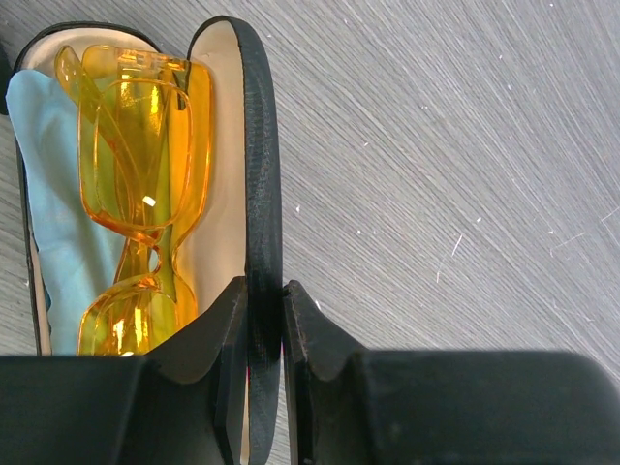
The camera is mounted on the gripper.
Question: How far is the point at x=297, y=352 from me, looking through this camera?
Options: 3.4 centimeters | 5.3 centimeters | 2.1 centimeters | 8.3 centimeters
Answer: 8.3 centimeters

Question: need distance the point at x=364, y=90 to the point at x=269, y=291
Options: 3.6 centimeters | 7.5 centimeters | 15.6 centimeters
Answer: 15.6 centimeters

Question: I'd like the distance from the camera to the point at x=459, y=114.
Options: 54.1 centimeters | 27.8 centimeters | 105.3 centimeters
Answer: 27.8 centimeters

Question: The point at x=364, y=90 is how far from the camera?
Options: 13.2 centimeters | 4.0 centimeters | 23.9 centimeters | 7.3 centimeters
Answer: 23.9 centimeters

